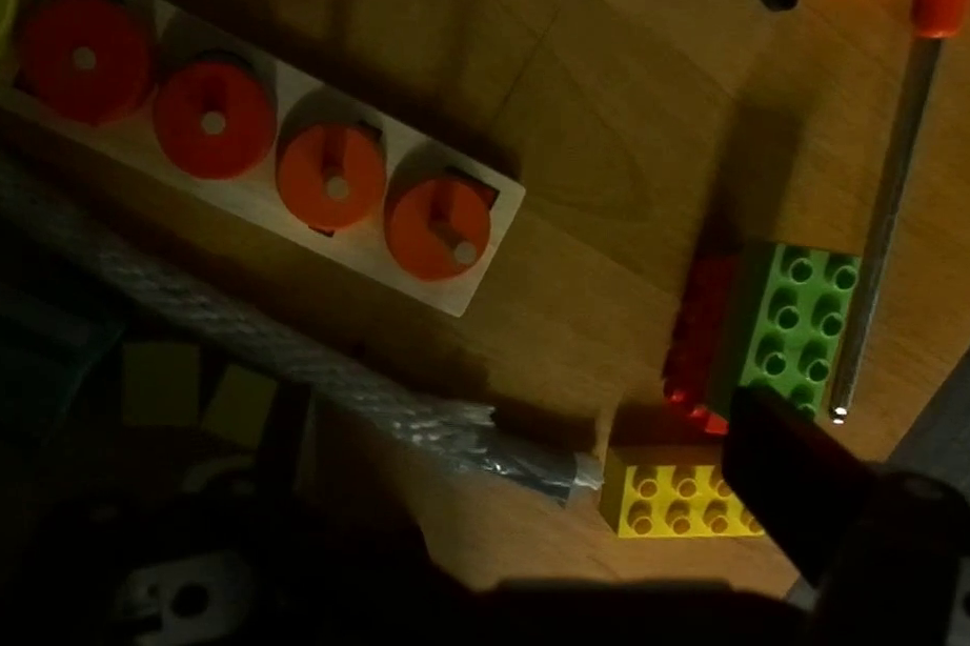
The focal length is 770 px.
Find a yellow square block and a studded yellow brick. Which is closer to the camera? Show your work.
Yellow square block: at (162, 385), depth ≈ 27.9 cm
Studded yellow brick: at (674, 503), depth ≈ 30.8 cm
Depths: 27.9 < 30.8
Answer: yellow square block
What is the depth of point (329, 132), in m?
0.252
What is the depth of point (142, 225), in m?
0.274
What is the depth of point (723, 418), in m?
0.271
